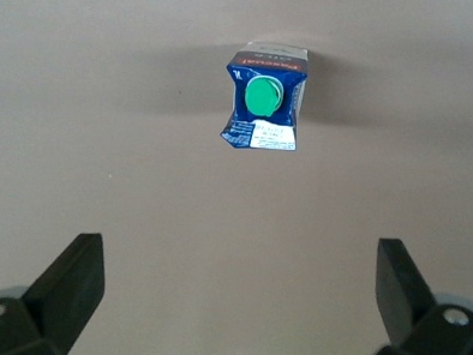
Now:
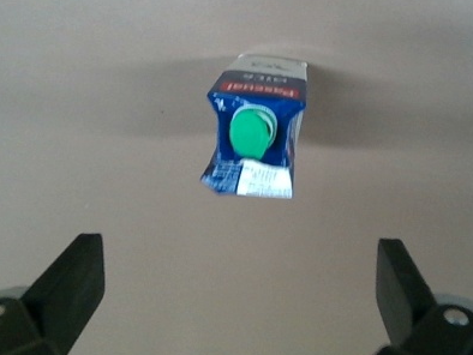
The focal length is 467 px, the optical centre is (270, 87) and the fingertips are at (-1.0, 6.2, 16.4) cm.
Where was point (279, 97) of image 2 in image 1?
[285, 70]
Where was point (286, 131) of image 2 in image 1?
[291, 96]
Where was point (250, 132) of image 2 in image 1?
[262, 95]
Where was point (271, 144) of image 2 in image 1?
[279, 107]
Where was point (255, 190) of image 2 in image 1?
[265, 143]
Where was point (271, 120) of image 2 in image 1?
[279, 87]
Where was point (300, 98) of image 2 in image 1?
[303, 71]
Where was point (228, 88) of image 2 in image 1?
[243, 62]
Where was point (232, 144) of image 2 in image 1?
[246, 105]
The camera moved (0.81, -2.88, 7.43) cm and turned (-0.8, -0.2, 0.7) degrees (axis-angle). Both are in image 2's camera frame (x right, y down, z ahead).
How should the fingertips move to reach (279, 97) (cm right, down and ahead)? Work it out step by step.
In image 1: (285, 70)
Lens distortion: small
Without the rotation = (285, 70) rotated by (0.8, 0.2, -0.7) degrees = (286, 63)
Disparity in y = 63 - 97 = -34 px
Pixels from centre = 63 - 87 = -24 px
Depth = (focal length * move down - pixels from centre * move ahead) / disparity = (467 * (-2.88) - (-24) * 7.43) / (-34) = (-1344.96 - (-178.32)) / (-34) = -1166.64 / (-34) = 34.3 cm
Right of the camera = (x - centre x) * depth / focal length = (279 - 270) * 34.3 / 467 = 0.7 cm
Down from the camera = (y - centre y) * depth / focal length = (97 - 87) * 34.3 / 467 = 0.7 cm
Offset = (right, down, depth) - fingertips = (0.7, 0.7, 34.3) - (-1.0, 6.2, 16.4) = (1.7, -5.5, 17.9) cm
If I closed now, would that point be between the fingertips? no
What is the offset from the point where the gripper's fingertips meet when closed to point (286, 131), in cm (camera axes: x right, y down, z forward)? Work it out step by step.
In image 1: (291, 96)
Lens distortion: small
Without the rotation = (291, 96) rotated by (0.8, 0.2, -0.7) degrees = (293, 89)
Disparity in y = 89 - 131 = -42 px
Pixels from centre = 89 - 87 = 2 px
Depth = (focal length * move down - pixels from centre * move ahead) / disparity = (467 * (-2.88) - 2 * 7.43) / (-42) = (-1344.96 - 14.86) / (-42) = -1359.82 / (-42) = 32.4 cm
Right of the camera = (x - centre x) * depth / focal length = (286 - 270) * 32.4 / 467 = 1.1 cm
Down from the camera = (y - centre y) * depth / focal length = (131 - 87) * 32.4 / 467 = 3.1 cm
Offset = (right, down, depth) - fingertips = (1.1, 3.1, 32.4) - (-1.0, 6.2, 16.4) = (2.1, -3.1, 16.0) cm
If I closed now, would that point be between the fingertips? no
